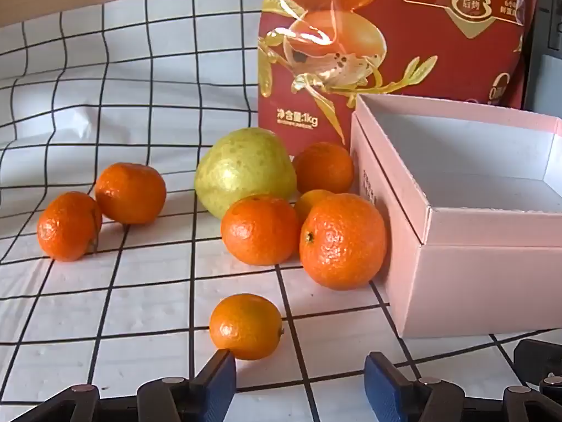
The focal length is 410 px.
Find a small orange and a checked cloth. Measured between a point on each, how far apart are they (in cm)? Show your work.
Small orange: pixel (246, 325), depth ~ 16.2 cm
Checked cloth: pixel (20, 297), depth ~ 20.4 cm
Gap in the image plane ~ 14.3 cm
Depth gap = 20.4 - 16.2 = 4.2 cm
Straight-line distance = sqrt(gap in the image plane**2 + depth gap**2) = sqrt(14.3**2 + 4.2**2) = 14.9 cm
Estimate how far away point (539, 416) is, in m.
0.080
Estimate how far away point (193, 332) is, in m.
0.189
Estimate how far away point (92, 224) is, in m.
0.228
